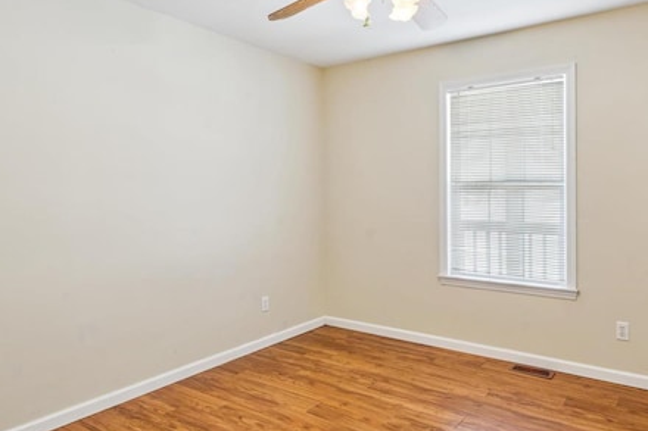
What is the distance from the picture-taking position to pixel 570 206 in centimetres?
311

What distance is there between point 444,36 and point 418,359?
254 cm

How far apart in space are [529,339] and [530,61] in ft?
6.82

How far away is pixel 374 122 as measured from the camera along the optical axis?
4191 mm

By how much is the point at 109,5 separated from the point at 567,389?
3806mm

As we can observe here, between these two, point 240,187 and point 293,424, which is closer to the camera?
point 293,424

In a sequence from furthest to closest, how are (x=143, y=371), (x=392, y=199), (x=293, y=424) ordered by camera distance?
(x=392, y=199) > (x=143, y=371) > (x=293, y=424)

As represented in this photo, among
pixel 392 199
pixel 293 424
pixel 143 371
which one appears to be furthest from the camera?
pixel 392 199

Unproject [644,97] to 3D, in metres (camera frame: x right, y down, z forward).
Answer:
(2.09, -0.77, 2.75)

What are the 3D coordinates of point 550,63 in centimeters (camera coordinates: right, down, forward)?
(164, -110, 313)

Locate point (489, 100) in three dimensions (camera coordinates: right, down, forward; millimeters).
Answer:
(1322, -915, 3503)

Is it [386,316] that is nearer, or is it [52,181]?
[52,181]

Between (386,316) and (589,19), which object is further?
(386,316)

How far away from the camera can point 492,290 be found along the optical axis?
356 centimetres

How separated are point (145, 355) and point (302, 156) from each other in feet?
6.81

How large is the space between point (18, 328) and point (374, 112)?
2975mm

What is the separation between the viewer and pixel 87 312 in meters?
2.98

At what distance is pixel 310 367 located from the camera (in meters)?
3.58

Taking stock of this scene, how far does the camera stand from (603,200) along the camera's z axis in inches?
117

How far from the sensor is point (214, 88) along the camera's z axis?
11.8 ft

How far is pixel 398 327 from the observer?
415 cm

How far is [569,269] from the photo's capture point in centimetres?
315

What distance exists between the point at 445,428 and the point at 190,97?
2749mm
